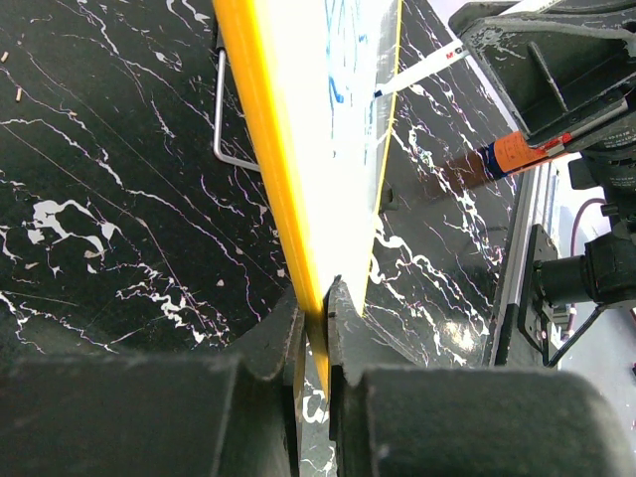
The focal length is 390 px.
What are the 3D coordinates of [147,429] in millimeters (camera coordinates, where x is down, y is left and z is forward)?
(16, 15, 32)

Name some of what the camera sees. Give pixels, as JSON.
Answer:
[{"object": "wire stand", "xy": [219, 107]}]

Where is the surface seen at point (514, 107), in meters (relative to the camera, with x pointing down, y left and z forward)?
(-0.076, -0.111, 0.219)

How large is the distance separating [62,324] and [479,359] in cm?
39.1

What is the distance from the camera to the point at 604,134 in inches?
8.50

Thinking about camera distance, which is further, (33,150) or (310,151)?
(33,150)

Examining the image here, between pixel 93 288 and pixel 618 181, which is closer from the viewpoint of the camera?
pixel 93 288

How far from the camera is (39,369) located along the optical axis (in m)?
0.034

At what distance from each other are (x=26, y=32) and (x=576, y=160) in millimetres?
396

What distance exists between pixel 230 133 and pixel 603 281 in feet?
1.513

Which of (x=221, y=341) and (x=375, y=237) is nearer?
(x=221, y=341)

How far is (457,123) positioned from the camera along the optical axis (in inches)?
20.74

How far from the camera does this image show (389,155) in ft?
1.340

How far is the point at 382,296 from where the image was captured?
0.348m

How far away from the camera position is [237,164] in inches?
11.24

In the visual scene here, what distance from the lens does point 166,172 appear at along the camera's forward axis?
0.249 metres

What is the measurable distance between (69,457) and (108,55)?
0.279m

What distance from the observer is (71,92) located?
0.225 metres
